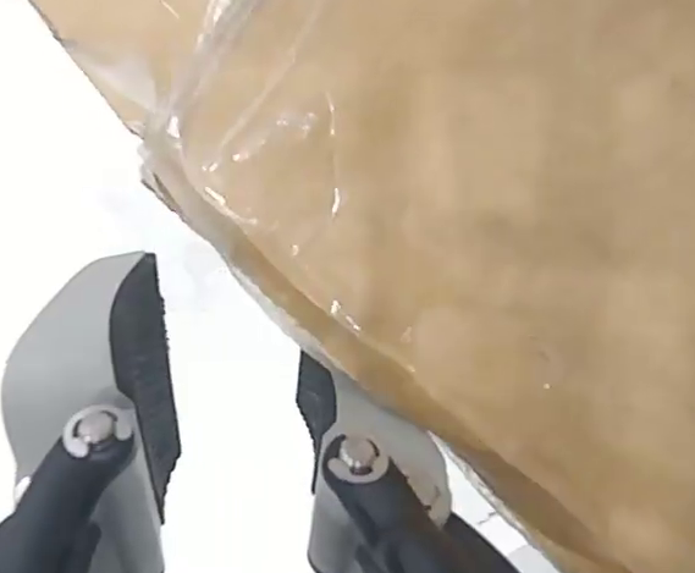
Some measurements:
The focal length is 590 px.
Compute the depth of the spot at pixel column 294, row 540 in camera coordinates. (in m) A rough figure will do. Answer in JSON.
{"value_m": 0.31}

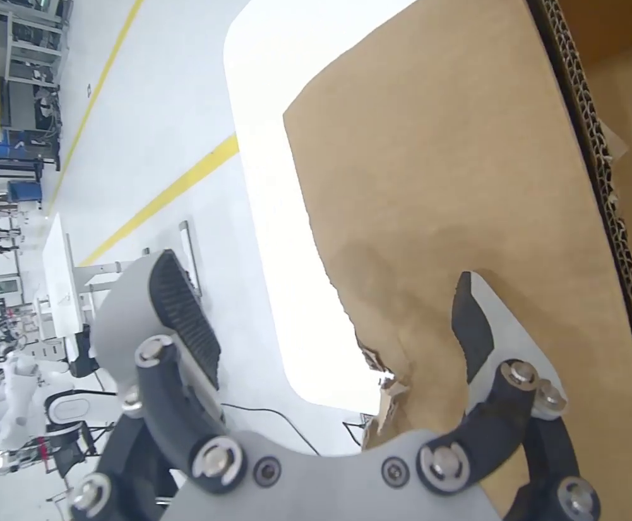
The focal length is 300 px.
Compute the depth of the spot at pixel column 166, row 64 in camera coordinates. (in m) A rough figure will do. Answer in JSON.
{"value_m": 1.82}

